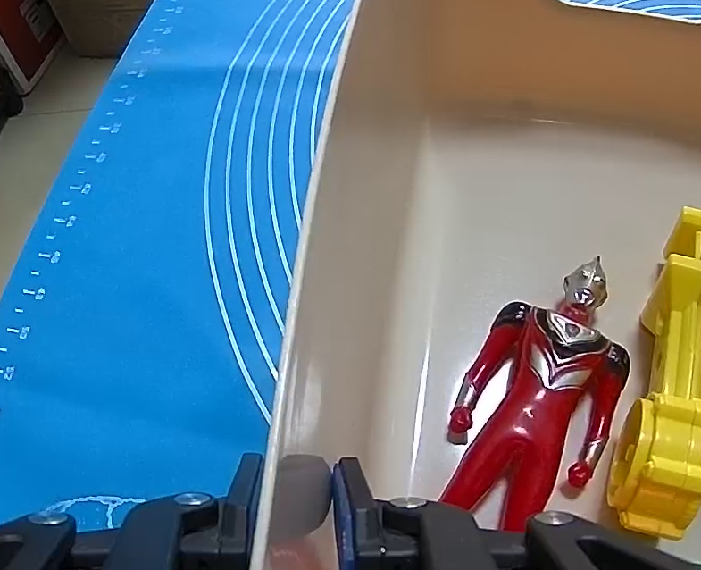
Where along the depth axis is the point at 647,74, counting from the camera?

I'd say 0.264 metres.

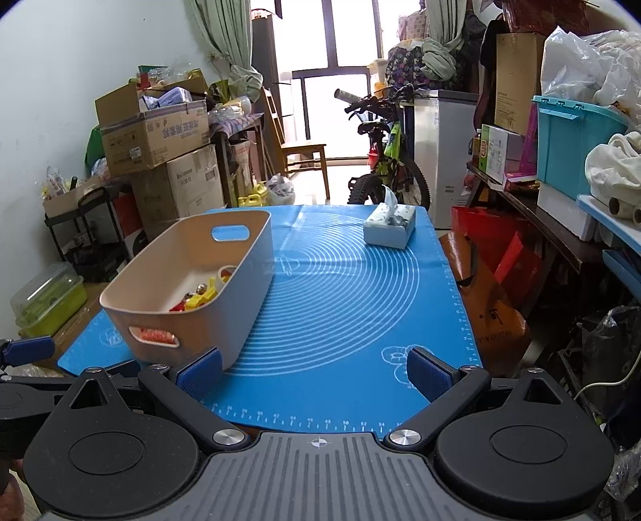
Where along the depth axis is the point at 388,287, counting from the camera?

I'd say 0.499 metres.

